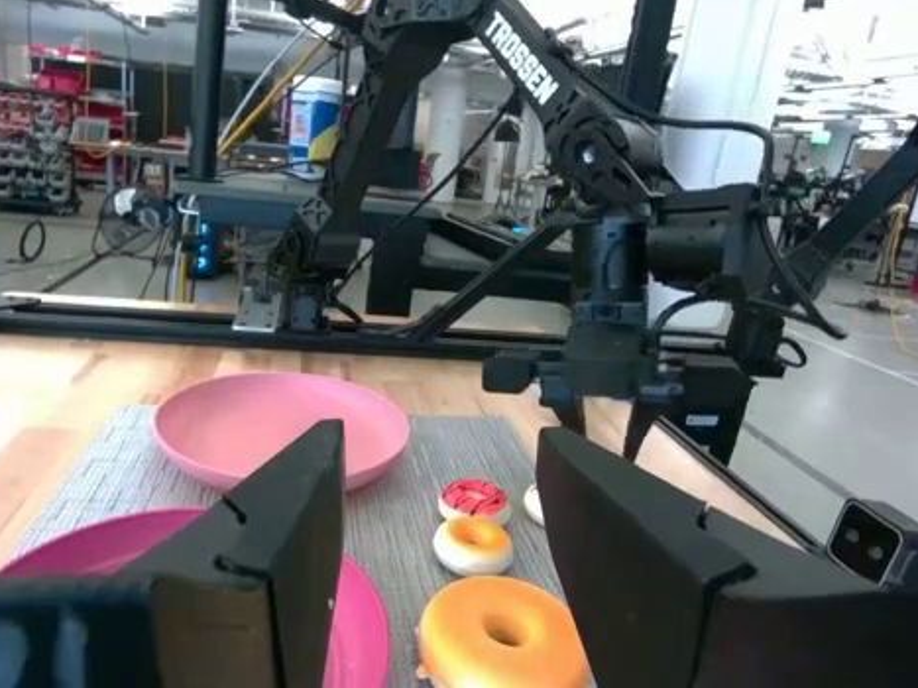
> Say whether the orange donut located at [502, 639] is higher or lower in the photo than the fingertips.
lower
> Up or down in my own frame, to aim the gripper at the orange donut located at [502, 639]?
down
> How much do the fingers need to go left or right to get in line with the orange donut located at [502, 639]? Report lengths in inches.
right 1.7
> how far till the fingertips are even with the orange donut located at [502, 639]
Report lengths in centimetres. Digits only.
14.2
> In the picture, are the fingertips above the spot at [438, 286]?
no
